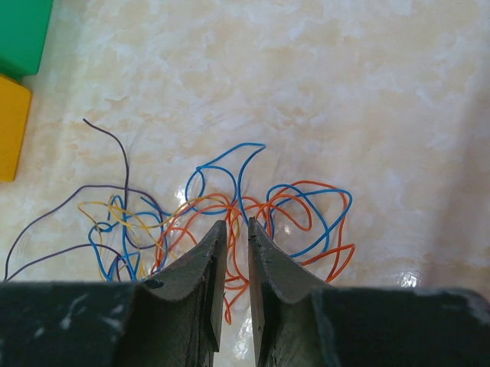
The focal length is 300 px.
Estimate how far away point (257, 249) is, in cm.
10.4
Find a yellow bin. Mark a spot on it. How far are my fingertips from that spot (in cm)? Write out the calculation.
Where the fingertips would meet: pixel (237, 226), depth ≈ 14.9 cm
Yellow bin: pixel (14, 95), depth ≈ 30.2 cm
Ahead = object depth - fingertip depth = 30.2 - 14.9 = 15.3 cm
Right of the fingertips ≈ -23.1 cm
Down from the fingertips ≈ -11.2 cm
Total distance = √(ahead² + right² + down²) = √(15.3² + (-23.1)² + (-11.2)²) = 29.9 cm
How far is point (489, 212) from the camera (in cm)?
19.3
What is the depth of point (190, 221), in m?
0.25
